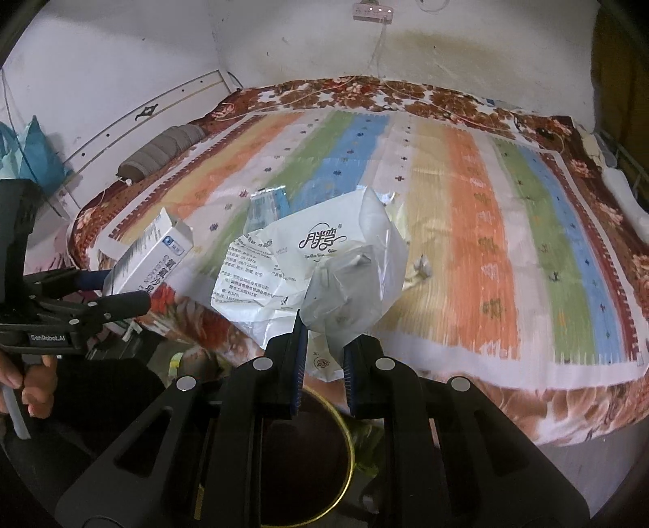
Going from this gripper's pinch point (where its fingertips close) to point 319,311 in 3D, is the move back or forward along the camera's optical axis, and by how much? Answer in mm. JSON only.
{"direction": "back", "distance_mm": 27}

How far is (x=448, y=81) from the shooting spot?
84.1 centimetres

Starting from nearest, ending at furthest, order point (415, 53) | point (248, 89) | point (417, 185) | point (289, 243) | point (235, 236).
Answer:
point (289, 243) → point (235, 236) → point (417, 185) → point (415, 53) → point (248, 89)

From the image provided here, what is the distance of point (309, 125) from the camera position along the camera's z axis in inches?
31.21

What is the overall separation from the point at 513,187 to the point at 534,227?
15.3cm

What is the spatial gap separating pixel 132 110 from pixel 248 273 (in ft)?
4.17

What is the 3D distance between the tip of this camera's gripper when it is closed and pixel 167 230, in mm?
125

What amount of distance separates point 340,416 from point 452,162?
0.62 metres

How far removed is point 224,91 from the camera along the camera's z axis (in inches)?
47.46

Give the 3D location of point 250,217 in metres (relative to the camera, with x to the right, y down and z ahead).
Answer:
(-0.142, -0.079, 0.480)

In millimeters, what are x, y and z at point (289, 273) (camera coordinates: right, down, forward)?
(-17, 9, 135)

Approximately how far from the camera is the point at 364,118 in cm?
78.8

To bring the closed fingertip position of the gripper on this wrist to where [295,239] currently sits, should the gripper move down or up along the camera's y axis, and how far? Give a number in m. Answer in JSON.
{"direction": "up", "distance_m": 0.046}

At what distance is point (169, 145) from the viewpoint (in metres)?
0.81

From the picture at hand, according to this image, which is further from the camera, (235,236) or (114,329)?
(114,329)

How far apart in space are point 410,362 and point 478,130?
902mm

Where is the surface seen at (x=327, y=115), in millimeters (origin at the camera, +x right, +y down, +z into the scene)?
(23, -540, 841)

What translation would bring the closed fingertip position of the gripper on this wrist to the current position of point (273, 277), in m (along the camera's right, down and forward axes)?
(-0.029, -0.025, 0.014)

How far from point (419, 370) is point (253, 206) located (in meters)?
0.43

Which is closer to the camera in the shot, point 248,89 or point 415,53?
point 415,53

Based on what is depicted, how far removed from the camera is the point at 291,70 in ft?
3.59

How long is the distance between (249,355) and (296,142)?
0.62 metres

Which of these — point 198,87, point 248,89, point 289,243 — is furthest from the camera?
point 248,89

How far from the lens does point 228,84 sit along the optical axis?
121.6 centimetres

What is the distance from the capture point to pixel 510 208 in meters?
0.43

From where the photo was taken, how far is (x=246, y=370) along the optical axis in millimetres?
72

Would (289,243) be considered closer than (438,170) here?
Yes
